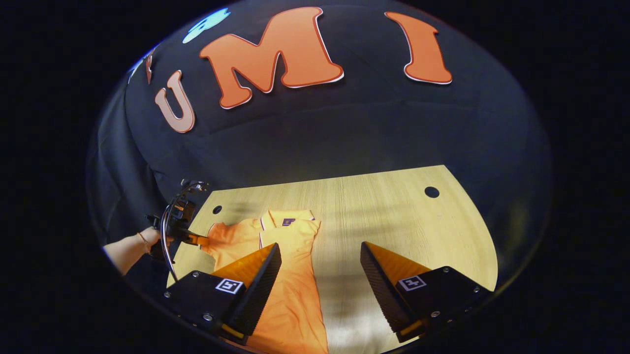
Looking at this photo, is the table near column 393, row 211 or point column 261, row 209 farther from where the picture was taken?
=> point column 261, row 209
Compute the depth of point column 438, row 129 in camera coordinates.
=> approx. 0.348 meters
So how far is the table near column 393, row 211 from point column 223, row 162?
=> approx. 0.663 meters
